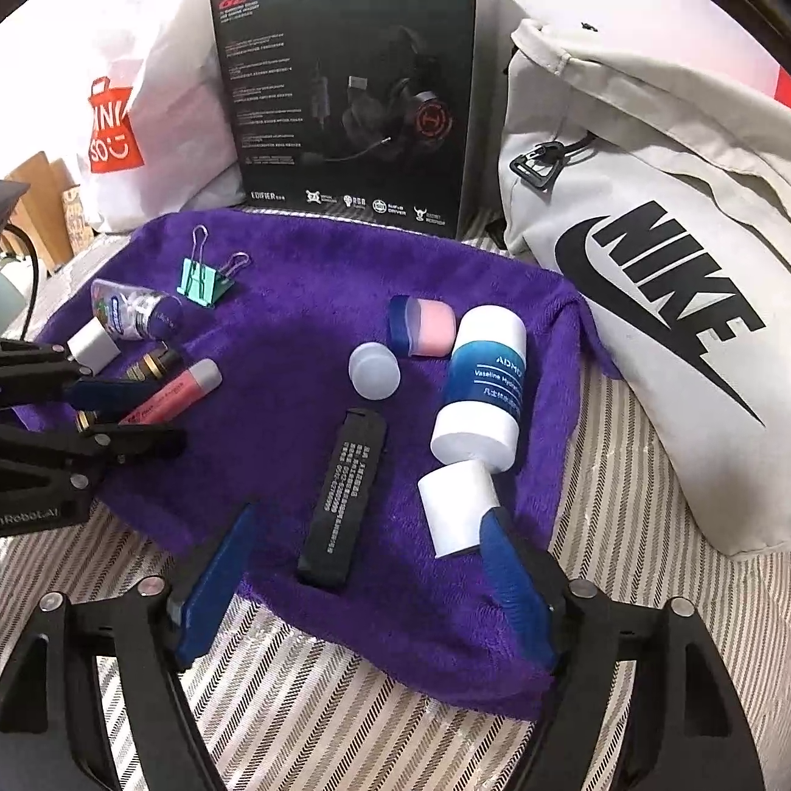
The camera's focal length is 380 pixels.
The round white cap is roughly 2.4 centimeters across.
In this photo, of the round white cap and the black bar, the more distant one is the round white cap.
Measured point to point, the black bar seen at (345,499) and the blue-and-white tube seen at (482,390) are 7.0 centimeters apart.
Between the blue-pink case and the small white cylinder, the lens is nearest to the small white cylinder.
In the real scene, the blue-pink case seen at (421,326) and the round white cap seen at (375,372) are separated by 4.0 centimeters, point to point.
